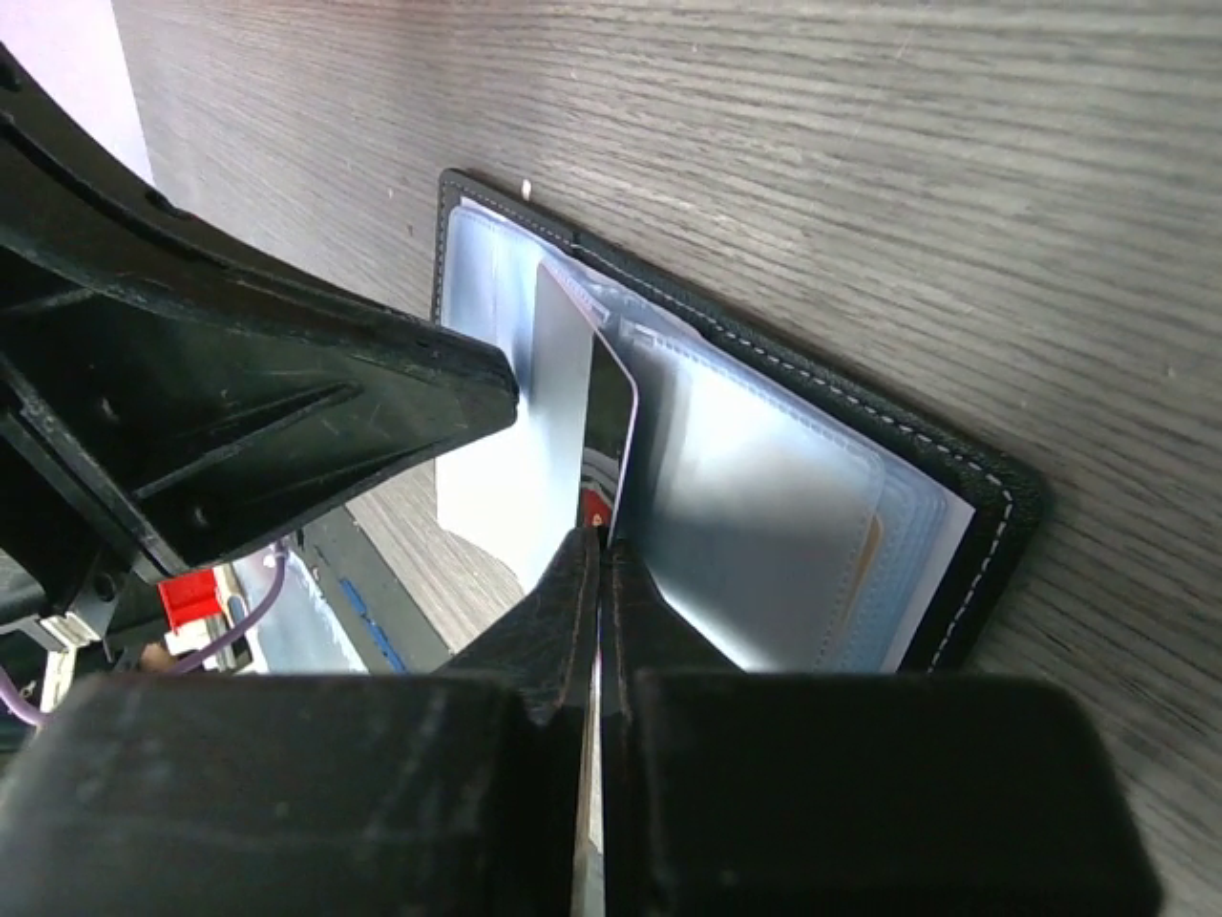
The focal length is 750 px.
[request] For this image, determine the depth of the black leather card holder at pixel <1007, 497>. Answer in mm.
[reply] roughly 92 mm
